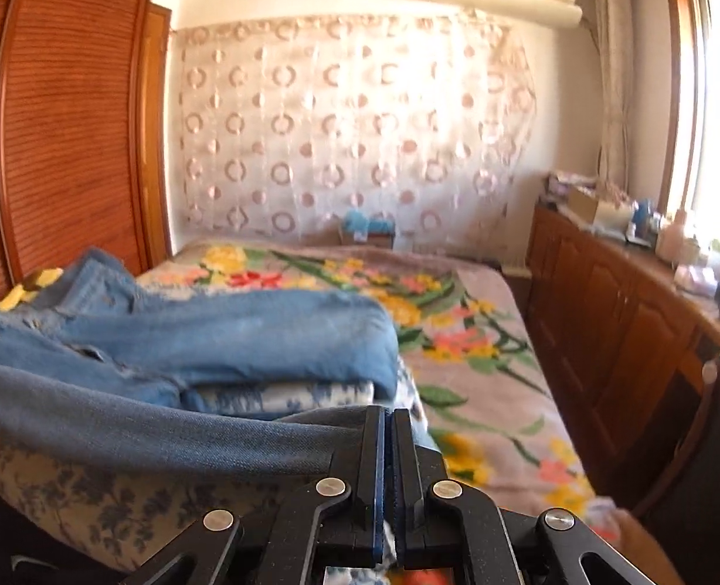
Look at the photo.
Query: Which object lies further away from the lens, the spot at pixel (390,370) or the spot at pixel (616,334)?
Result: The spot at pixel (616,334) is deeper.
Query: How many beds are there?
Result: There is one bed.
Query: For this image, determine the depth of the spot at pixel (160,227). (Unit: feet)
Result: About 7.5 feet.
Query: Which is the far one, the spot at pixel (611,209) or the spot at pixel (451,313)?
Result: The spot at pixel (611,209) is more distant.
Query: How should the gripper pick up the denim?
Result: Pinch a thick fold of the fabric firmly and lift it slowly so it doesn't snag or slip.
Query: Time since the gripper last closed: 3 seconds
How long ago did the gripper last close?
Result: 3 seconds ago.
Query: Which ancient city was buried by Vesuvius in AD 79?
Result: Pompeii was buried when Mount Vesuvius erupted in AD 79.
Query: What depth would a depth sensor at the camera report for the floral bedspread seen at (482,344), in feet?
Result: It's 3.2 feet away.
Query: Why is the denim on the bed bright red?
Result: It isn't red; the denim is blue.
